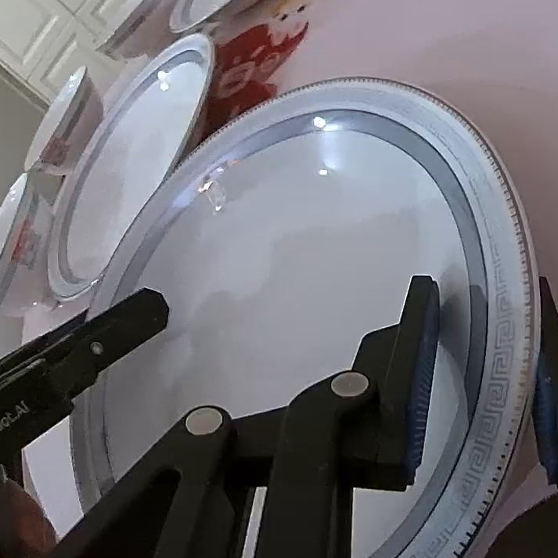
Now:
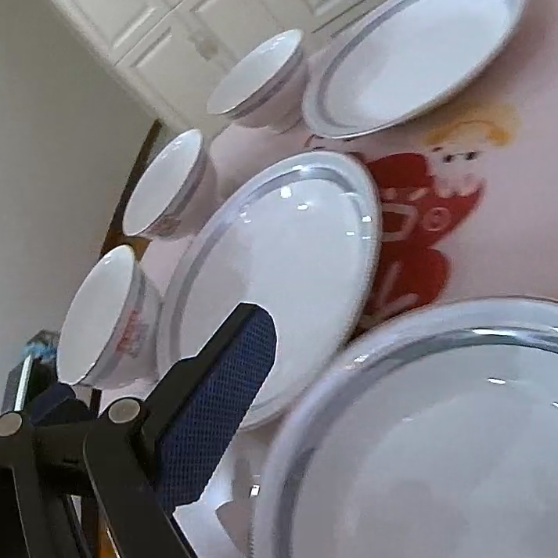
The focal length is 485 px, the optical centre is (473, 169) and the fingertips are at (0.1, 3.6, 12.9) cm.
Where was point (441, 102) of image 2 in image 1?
out of view
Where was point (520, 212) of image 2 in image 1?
[335, 32]
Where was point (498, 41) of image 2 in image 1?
out of view
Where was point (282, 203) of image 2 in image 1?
[150, 99]
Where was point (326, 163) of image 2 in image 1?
[183, 48]
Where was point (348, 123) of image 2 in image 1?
[202, 15]
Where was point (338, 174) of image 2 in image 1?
[190, 52]
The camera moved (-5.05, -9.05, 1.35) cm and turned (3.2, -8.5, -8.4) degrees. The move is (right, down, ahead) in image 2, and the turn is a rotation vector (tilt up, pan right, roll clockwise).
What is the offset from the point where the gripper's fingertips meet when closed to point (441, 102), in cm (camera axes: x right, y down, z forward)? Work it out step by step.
Same point in image 1: out of view, so can't triangulate
Estimated depth ~ 31.0 cm
Right of the camera = (x - centre x) * depth / focal length = (441 - 473) * 31.0 / 485 = -2.0 cm
Down from the camera = (y - centre y) * depth / focal length = (102 - 169) * 31.0 / 485 = -4.3 cm
Offset = (right, down, depth) - fingertips = (-2.0, -4.3, 31.0) - (0.1, 3.6, 12.9) = (-2.1, -7.9, 18.1) cm
Would the fingertips close on that exact spot? no
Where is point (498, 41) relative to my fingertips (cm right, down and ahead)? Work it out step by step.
Same point in image 1: out of view, so can't triangulate
Estimated depth ~ 31.5 cm
Right of the camera ~ 1.7 cm
Down from the camera ~ -8.5 cm
Offset = (right, down, depth) - fingertips = (1.7, -8.5, 31.5) - (0.1, 3.6, 12.9) = (1.6, -12.1, 18.6) cm
Would the fingertips close on that exact spot? no
